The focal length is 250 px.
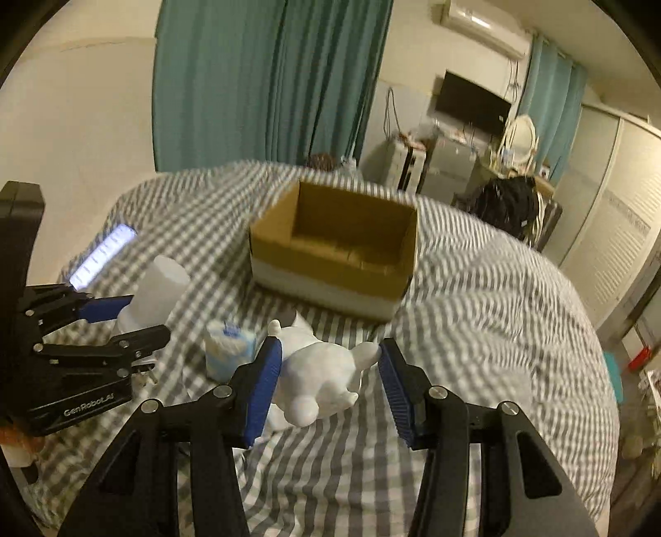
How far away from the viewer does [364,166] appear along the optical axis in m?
2.290

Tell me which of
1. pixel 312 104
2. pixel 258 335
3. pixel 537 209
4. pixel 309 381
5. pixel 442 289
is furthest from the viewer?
pixel 312 104

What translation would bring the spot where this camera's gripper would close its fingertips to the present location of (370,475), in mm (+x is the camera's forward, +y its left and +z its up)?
(16, -29, -111)

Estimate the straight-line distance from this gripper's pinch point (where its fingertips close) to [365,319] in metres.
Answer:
0.248

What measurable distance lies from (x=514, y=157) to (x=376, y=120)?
1449mm

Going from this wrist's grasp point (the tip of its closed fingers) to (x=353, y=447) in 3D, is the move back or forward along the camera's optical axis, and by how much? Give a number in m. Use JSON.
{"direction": "forward", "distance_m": 0.050}

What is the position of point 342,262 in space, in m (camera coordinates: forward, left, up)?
(0.303, -0.015, 0.017)

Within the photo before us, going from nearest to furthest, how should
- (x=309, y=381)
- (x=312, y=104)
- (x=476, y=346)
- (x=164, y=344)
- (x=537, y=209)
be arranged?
(x=309, y=381), (x=164, y=344), (x=476, y=346), (x=537, y=209), (x=312, y=104)

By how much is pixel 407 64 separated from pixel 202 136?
1857mm

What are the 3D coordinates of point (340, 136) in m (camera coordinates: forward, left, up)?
(2.216, -0.100, 1.364)

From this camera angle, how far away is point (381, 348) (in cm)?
11.4

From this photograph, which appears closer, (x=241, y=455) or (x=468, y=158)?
(x=241, y=455)

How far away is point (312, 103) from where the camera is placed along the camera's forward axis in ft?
6.501

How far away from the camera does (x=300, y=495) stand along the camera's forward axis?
0.477 ft

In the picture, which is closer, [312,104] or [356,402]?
[356,402]

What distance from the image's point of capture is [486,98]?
1594 millimetres

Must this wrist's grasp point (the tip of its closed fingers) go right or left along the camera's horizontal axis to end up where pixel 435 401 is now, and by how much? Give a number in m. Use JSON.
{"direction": "right", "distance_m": 0.032}

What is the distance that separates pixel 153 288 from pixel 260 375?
117mm

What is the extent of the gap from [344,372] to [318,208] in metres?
0.403

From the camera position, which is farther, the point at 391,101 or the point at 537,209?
the point at 391,101

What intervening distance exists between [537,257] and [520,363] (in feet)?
1.745

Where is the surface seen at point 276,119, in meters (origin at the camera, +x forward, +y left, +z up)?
(2.025, 0.507, 1.472)

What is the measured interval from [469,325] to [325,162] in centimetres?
228.4

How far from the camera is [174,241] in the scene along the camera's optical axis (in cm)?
31.2

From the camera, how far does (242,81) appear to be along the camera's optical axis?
129.2 cm

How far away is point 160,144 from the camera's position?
0.774 metres

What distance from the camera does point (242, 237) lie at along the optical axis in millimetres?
432
